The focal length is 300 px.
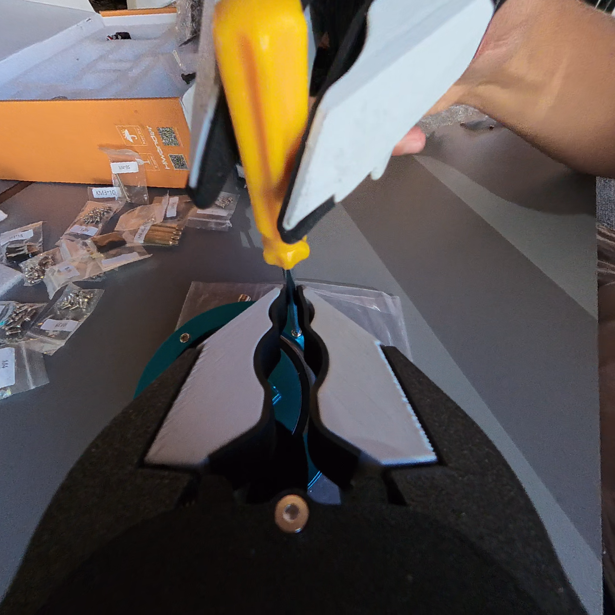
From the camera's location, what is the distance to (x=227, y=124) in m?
0.071

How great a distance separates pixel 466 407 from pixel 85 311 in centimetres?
29.0

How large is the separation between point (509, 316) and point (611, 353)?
12.8cm

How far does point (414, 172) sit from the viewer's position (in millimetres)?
338

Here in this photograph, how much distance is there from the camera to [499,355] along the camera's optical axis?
8.24 inches

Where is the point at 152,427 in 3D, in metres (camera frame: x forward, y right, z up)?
(0.068, -0.036, -0.028)

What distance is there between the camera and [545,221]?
285mm

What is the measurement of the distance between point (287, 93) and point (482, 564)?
0.085m

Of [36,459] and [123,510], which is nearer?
[123,510]

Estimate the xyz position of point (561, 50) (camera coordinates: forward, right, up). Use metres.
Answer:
(0.199, 0.156, 0.158)

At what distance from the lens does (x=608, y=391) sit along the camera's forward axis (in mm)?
256

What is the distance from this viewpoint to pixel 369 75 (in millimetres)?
64

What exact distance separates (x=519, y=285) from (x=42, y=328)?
0.377 meters

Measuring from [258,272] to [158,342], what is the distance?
97 millimetres

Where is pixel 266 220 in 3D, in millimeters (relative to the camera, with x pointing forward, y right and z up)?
(88, -12, 25)

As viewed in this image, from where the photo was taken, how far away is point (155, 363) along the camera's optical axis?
17.2 centimetres

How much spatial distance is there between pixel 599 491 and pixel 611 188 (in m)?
1.985

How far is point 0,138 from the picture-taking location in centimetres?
31.7

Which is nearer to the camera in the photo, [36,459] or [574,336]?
[36,459]

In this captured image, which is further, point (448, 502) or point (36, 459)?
point (36, 459)

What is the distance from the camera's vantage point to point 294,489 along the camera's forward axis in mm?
137

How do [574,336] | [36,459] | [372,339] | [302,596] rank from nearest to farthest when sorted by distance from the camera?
[302,596], [372,339], [36,459], [574,336]

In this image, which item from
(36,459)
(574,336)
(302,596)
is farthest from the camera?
(574,336)
